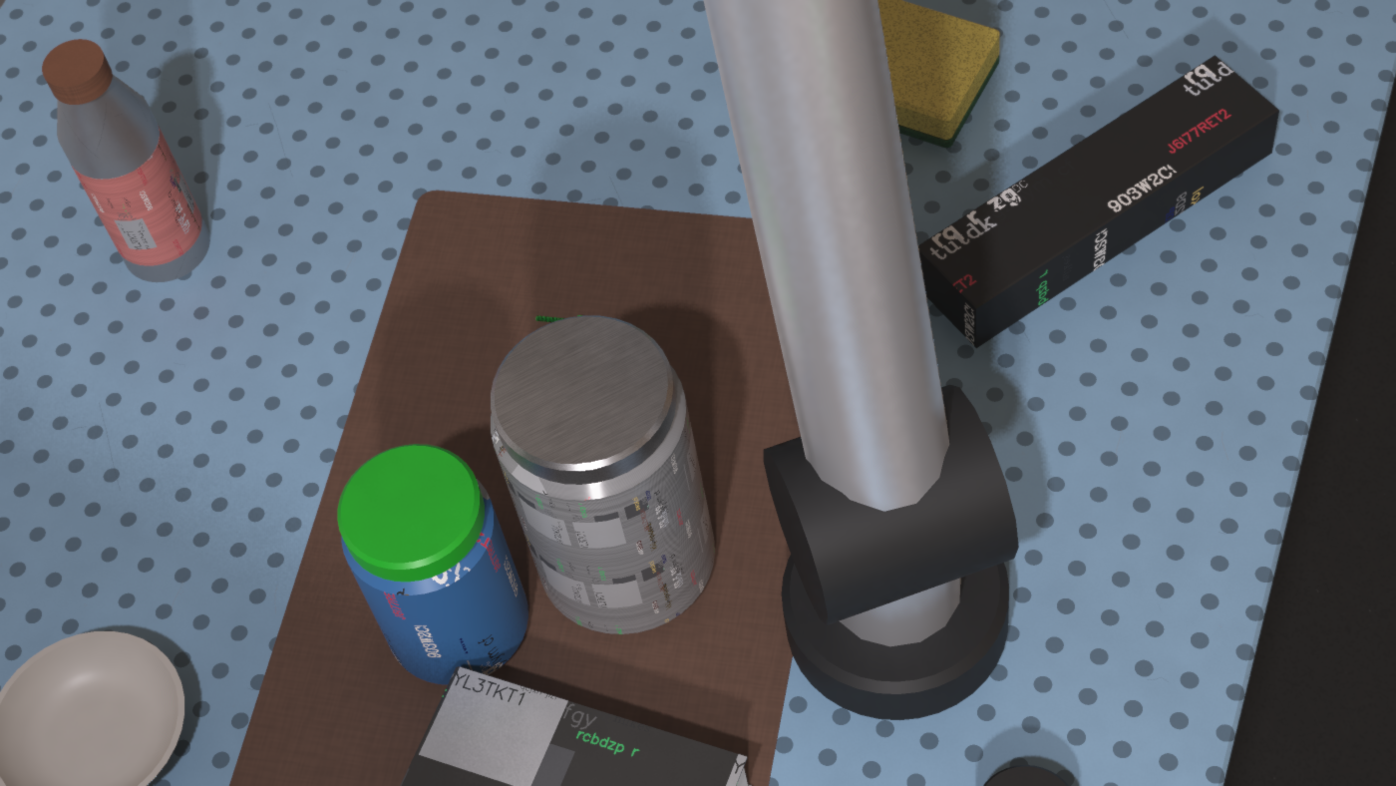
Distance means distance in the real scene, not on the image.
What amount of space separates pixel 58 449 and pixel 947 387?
0.467 meters

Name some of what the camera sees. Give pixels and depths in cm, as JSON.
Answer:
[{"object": "box", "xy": [1096, 199], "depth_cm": 108.6}, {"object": "jar", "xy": [603, 473], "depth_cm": 90.6}]

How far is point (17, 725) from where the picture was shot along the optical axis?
40.14 inches

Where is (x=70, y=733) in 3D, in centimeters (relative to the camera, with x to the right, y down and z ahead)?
(-28.9, 15.7, 102.2)

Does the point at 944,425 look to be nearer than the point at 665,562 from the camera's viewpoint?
Yes

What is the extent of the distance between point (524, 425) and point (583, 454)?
0.029 m

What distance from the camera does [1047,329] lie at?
1091 mm

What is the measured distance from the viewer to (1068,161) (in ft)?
3.612

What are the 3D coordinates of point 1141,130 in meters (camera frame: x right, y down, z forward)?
(0.221, -0.131, 1.107)

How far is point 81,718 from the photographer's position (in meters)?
1.026

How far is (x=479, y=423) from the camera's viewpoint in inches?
43.14

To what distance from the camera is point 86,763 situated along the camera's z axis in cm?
101.3

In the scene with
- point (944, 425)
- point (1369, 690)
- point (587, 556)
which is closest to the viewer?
point (944, 425)

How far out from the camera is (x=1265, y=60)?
3.832 ft

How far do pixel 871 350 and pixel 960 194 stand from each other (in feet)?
1.083

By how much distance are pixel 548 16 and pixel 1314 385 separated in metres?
0.467

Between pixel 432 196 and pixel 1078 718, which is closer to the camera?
pixel 1078 718

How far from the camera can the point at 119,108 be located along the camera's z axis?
3.518 ft
